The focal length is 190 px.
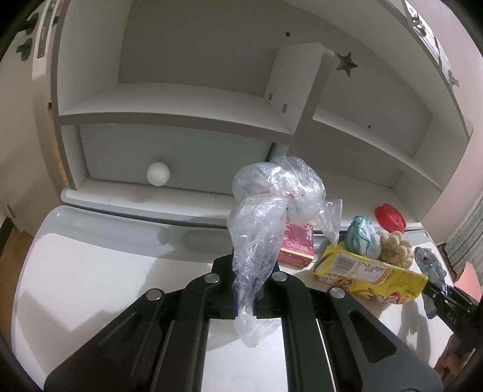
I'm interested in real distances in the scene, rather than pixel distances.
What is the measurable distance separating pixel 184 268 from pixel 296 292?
0.113 meters

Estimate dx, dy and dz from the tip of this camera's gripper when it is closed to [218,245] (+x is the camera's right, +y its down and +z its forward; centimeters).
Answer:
(-2.3, 1.2, 5.0)

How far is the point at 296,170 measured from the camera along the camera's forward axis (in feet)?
0.455

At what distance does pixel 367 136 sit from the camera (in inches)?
9.08

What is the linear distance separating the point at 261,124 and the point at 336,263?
0.507 feet

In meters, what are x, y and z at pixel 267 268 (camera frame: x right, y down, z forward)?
(0.012, 0.034, 0.085)

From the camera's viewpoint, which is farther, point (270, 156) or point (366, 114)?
point (366, 114)

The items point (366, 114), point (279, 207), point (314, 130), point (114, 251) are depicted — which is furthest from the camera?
point (366, 114)

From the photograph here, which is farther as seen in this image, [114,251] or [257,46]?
[257,46]

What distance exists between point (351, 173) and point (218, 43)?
0.404 metres

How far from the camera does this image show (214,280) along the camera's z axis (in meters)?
0.077

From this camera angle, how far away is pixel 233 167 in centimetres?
20.3

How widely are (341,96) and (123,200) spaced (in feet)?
1.257

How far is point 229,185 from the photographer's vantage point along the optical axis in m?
0.225

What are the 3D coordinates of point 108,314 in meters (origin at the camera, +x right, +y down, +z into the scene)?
(-0.106, 0.092, 0.096)

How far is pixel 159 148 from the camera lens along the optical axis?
0.174 meters

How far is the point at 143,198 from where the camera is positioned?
19.2 cm

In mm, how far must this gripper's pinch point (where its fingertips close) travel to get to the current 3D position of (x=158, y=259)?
81

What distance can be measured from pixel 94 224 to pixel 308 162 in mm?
385

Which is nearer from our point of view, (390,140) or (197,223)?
(197,223)

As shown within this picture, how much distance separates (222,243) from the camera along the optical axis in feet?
0.602

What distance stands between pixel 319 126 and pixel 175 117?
13.9 centimetres

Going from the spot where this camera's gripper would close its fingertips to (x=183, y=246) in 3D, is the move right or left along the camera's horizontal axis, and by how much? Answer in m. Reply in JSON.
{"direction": "left", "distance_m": 0.056}

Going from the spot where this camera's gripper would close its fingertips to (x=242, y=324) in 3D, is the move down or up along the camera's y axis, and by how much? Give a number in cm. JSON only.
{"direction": "down", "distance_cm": 4.0}

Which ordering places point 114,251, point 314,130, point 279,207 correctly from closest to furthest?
point 279,207
point 114,251
point 314,130

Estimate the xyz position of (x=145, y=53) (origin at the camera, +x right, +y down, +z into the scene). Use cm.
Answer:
(-14.3, -21.6, 18.3)

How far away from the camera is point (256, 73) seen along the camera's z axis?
23.7cm
